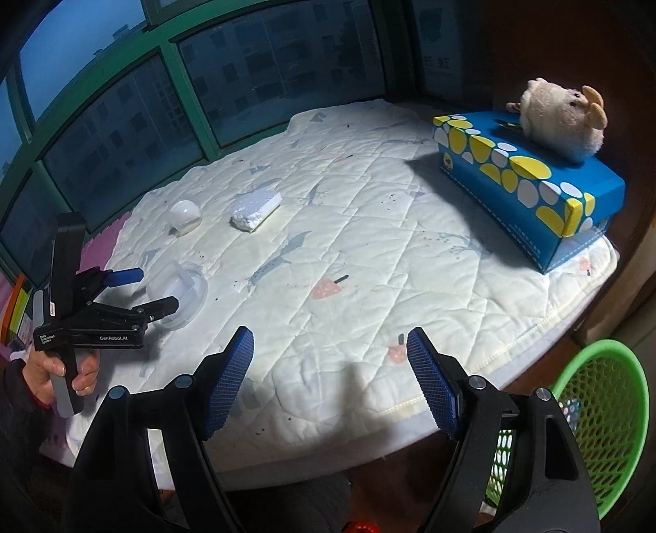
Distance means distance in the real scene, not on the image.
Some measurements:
the spot at pixel column 183, row 215 distance from the spot at pixel column 468, row 189 - 0.426 meters
the spot at pixel column 359, row 187 depth value - 0.346 meters
the spot at pixel column 468, row 189 depth from viewpoint - 0.275 meters
the spot at pixel column 528, row 204 depth (from camera) - 0.166 meters
camera range to the spot at pixel column 405, row 367 - 0.172 meters
range to the spot at pixel column 183, row 215 - 0.362 meters
